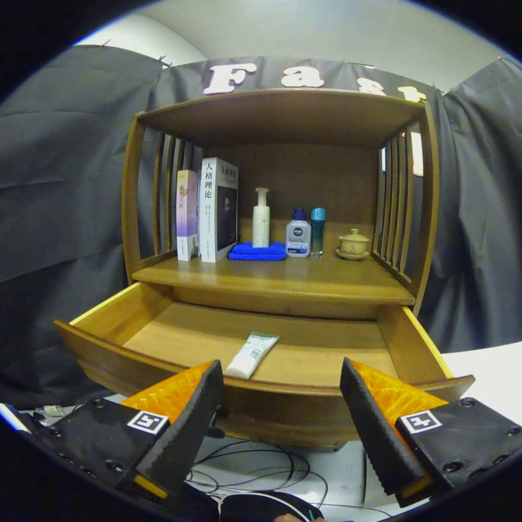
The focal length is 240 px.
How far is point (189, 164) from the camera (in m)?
0.545
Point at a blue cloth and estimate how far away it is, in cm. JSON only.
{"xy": [243, 252], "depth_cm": 54.4}
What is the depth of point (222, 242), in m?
0.546
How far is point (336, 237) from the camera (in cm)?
67.4
